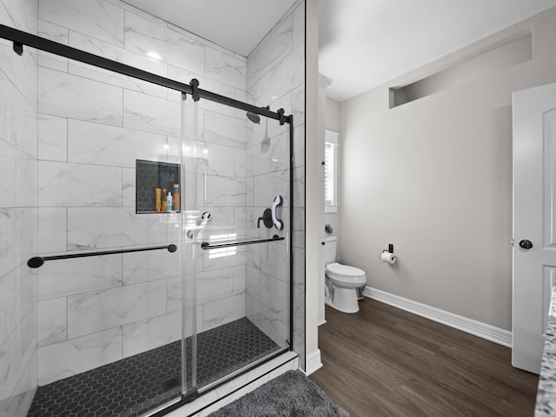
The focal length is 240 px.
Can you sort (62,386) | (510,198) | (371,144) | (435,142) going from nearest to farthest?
(62,386)
(510,198)
(435,142)
(371,144)

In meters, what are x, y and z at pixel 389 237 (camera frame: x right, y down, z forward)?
(1.33, 0.35, 2.74)

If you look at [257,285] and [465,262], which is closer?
[257,285]

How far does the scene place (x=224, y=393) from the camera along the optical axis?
1343 millimetres

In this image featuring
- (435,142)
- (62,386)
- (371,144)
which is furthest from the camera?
(371,144)

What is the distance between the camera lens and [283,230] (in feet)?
5.67

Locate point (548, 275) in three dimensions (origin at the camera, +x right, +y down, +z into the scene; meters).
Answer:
(1.86, 0.46, 1.54)

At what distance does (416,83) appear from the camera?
2.68m

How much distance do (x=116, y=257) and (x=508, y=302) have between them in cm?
299

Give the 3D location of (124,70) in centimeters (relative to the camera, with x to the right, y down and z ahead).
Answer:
(-77, -70, 123)

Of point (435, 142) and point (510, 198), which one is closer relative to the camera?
point (510, 198)

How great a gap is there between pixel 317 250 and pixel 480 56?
7.94ft

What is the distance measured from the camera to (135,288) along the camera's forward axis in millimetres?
1560

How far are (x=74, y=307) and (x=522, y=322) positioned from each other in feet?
9.60

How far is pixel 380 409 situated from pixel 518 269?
1.40 m

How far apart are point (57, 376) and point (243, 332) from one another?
1031 mm

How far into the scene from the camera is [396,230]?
2.68m

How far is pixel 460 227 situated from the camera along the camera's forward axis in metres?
2.18

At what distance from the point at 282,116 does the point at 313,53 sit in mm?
482

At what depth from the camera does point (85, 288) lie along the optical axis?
1.43 m

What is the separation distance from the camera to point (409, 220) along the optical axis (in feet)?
8.37

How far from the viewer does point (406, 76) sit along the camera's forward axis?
2571 millimetres
